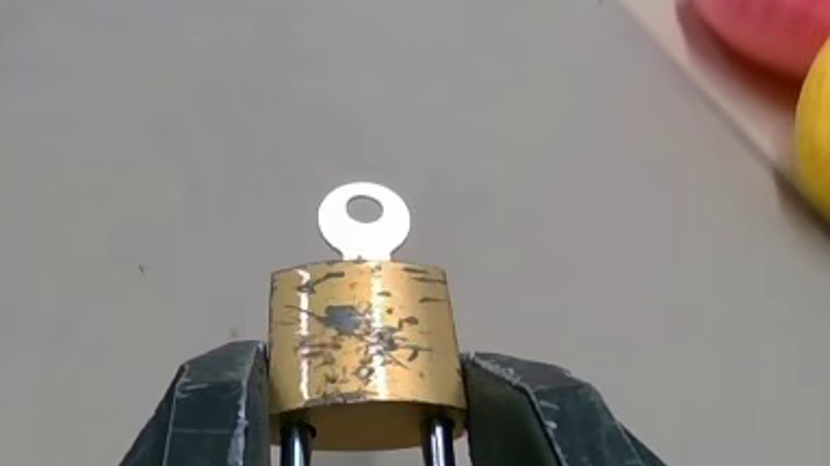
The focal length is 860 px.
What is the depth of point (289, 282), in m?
0.111
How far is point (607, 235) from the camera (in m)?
0.211
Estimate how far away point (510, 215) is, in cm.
20.6
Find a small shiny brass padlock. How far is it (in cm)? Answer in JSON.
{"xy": [365, 345], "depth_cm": 10.3}
